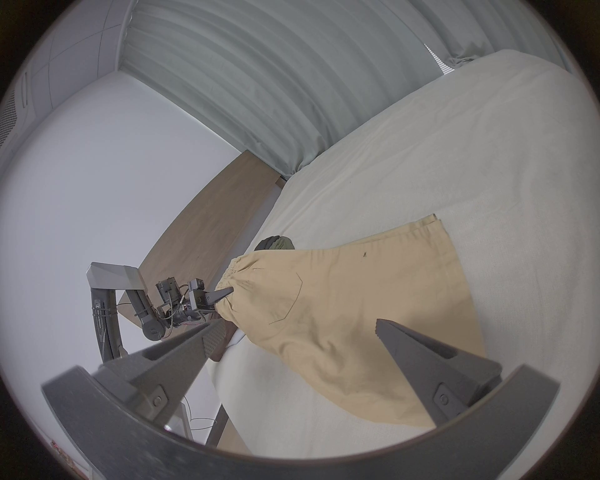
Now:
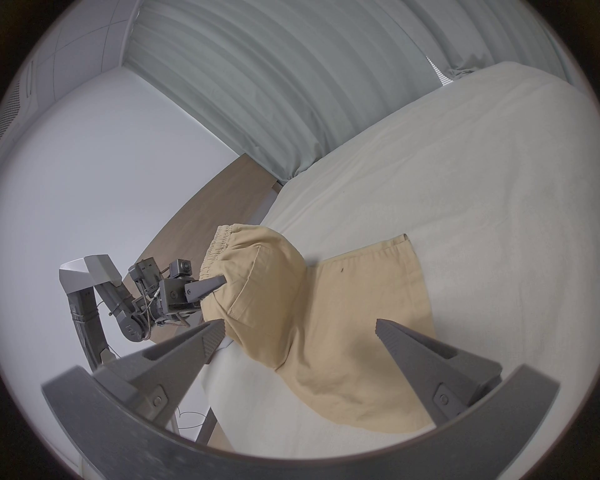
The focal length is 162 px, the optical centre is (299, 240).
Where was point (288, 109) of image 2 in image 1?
[289, 104]
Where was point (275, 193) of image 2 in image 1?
[279, 188]
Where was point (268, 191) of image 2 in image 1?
[272, 186]
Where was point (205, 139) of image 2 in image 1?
[206, 138]
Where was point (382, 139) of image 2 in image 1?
[386, 128]
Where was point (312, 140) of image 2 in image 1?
[315, 134]
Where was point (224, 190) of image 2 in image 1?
[228, 187]
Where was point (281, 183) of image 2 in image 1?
[285, 178]
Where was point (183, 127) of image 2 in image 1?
[183, 127]
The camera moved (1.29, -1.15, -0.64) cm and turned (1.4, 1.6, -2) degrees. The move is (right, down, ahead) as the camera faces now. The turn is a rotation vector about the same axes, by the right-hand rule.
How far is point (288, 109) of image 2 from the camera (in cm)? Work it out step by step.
Same point in image 1: (289, 104)
Lens distortion: too large to triangulate
Depth ≈ 92.8 cm
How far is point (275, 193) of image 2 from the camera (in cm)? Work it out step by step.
Same point in image 1: (279, 188)
Lens distortion: small
Without the rotation = (279, 188) rotated by (-1.4, -1.6, 2) degrees = (276, 191)
Parallax in y = 191 − 193 = -2 px, too small to triangulate
Depth ≈ 139.8 cm
